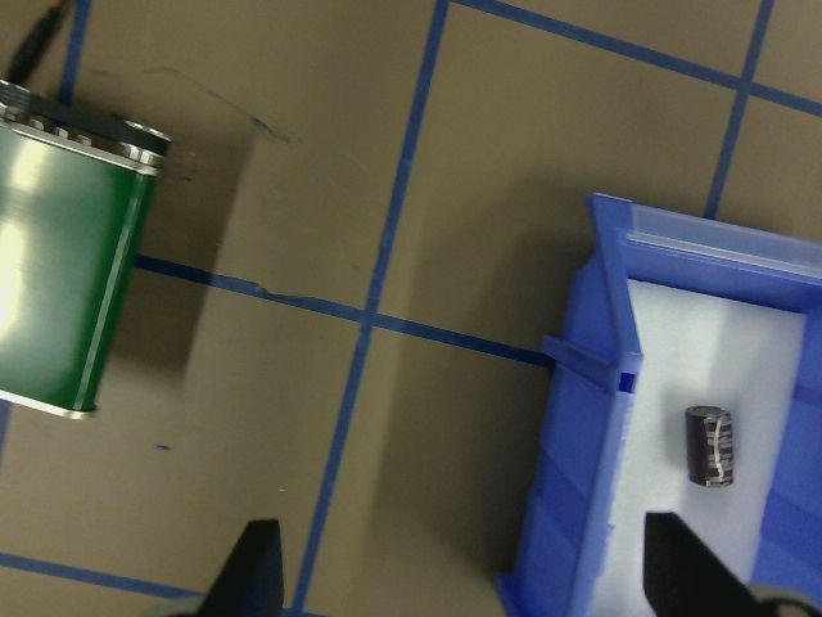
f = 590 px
From this vantage point, how far off is the capacitor?
roughly 43.2 cm
Test item: indicate whether the capacitor is located left or right of the gripper.
right
